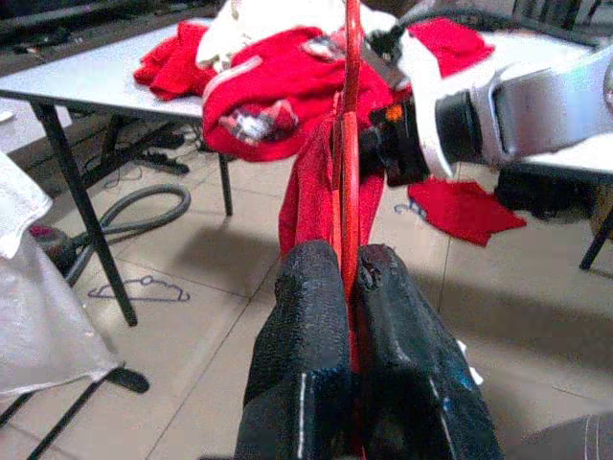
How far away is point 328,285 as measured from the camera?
7.2cm

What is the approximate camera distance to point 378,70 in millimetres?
283

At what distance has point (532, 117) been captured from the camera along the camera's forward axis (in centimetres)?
22.7

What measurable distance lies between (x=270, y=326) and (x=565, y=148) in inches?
9.27

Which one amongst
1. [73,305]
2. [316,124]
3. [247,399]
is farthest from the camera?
[73,305]

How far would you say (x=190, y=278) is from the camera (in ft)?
4.049

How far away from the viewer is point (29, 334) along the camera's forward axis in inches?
31.31

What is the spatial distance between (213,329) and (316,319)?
109.1 centimetres

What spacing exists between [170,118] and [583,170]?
0.552 meters

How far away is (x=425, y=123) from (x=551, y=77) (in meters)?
0.072

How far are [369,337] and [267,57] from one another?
557 millimetres

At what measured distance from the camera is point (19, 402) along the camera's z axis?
921 mm

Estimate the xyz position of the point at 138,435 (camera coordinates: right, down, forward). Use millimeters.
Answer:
(-388, 467, 871)

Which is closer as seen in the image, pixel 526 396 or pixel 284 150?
pixel 284 150

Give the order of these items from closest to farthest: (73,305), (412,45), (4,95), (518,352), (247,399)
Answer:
(247,399), (412,45), (4,95), (73,305), (518,352)

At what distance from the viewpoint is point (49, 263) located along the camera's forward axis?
0.743 meters

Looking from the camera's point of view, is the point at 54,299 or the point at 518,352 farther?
the point at 518,352

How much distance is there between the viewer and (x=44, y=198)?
25.88 inches

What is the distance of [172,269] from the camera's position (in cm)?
126.6

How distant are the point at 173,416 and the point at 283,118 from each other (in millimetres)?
766

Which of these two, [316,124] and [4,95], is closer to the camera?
[316,124]

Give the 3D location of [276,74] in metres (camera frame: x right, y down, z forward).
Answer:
(-0.045, -0.207, 0.515)

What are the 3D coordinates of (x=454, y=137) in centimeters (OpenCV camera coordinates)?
(9.5, -6.0, 25.4)
